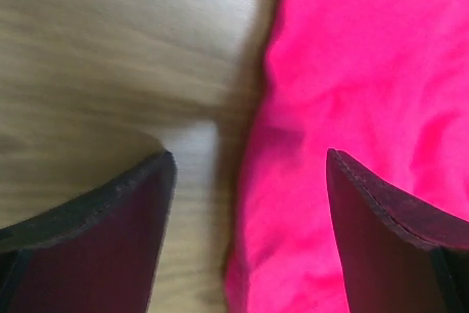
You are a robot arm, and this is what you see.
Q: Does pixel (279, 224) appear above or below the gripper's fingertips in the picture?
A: below
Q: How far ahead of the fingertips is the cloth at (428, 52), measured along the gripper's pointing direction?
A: 0.063 metres
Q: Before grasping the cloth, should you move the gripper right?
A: yes
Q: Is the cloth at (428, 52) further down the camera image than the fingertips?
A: no
